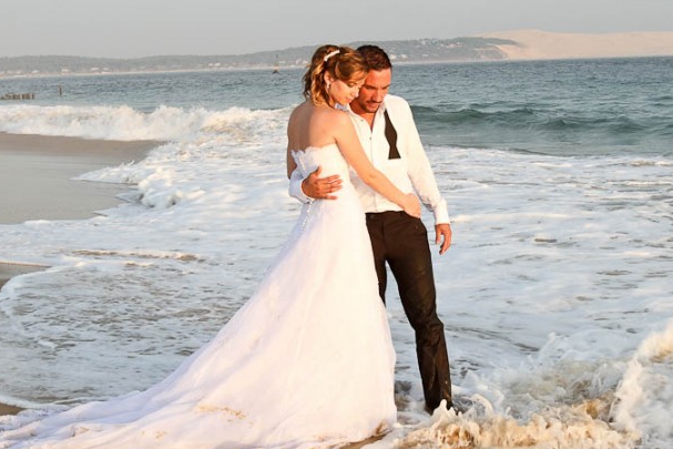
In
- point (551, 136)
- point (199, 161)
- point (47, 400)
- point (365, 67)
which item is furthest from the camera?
point (551, 136)

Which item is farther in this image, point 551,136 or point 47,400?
point 551,136

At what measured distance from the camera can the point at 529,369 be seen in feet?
18.0

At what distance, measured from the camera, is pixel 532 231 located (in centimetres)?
1034

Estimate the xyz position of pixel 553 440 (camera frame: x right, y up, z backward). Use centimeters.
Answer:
(100, -100, -434)

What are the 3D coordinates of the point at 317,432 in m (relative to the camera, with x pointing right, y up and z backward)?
(-0.09, -0.98, -4.47)

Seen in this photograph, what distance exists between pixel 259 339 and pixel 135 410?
695 mm

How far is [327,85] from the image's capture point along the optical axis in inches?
177

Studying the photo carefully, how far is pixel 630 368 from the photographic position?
195 inches

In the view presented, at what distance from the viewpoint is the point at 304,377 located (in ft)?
14.8

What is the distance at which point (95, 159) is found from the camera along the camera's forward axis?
70.0 feet

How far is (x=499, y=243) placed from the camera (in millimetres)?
9746

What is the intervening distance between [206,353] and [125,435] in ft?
1.77

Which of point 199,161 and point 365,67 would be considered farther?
point 199,161

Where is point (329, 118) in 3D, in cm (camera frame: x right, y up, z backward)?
(-3, 51, -452)

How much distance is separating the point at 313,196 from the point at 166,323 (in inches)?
109

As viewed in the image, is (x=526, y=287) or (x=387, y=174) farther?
(x=526, y=287)

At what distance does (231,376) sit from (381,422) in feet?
2.51

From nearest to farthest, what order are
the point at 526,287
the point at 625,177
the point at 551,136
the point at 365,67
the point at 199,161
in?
the point at 365,67
the point at 526,287
the point at 625,177
the point at 199,161
the point at 551,136

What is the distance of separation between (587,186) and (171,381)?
34.0 feet

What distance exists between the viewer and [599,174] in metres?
15.6

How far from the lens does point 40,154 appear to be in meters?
21.8

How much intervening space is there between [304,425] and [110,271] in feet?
15.5
